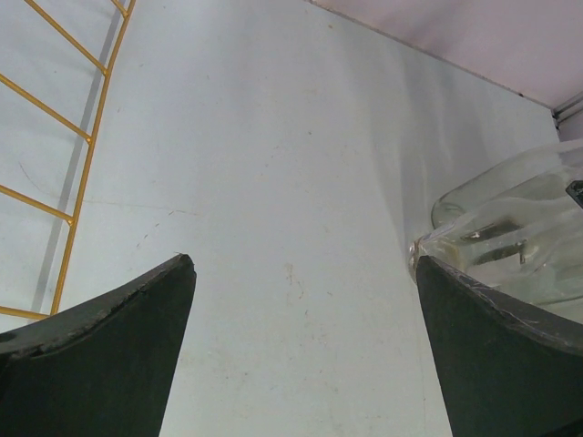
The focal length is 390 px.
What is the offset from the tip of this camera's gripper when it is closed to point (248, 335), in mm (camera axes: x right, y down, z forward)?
(-46, 98, 239)

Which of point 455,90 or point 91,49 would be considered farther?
point 455,90

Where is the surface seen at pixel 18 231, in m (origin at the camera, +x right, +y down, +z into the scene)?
(-0.234, 0.011, 0.343)

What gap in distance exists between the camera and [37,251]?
0.34 metres

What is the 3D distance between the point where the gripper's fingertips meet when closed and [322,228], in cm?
32.2

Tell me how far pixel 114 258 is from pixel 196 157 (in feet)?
0.45

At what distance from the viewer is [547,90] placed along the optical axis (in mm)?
805

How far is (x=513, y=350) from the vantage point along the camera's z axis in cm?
7.8

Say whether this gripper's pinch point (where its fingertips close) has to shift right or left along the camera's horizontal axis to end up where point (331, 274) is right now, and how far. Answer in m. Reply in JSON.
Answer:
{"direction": "right", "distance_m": 0.042}

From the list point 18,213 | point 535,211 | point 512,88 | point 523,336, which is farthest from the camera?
point 512,88

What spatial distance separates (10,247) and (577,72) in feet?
3.17

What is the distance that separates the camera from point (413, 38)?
2.275 ft

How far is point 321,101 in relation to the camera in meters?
0.55

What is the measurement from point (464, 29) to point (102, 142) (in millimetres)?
619

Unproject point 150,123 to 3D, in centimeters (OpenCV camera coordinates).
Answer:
(-15.2, -10.3, 42.9)

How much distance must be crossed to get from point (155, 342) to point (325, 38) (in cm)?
58.3

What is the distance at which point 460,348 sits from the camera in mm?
106

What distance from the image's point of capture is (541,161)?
1.349 ft

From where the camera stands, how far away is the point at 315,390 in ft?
1.30

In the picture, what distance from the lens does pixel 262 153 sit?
47.4cm

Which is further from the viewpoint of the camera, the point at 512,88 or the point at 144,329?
the point at 512,88

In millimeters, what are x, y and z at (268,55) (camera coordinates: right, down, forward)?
(-31, -222, 536)

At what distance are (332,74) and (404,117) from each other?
0.13m

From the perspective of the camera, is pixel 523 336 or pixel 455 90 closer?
pixel 523 336

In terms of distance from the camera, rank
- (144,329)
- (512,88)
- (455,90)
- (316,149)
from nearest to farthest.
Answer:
(144,329), (316,149), (455,90), (512,88)

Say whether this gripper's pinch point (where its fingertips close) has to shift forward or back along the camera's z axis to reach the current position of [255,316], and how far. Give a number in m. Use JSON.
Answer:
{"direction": "forward", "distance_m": 0.249}

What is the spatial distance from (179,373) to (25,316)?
13.3cm
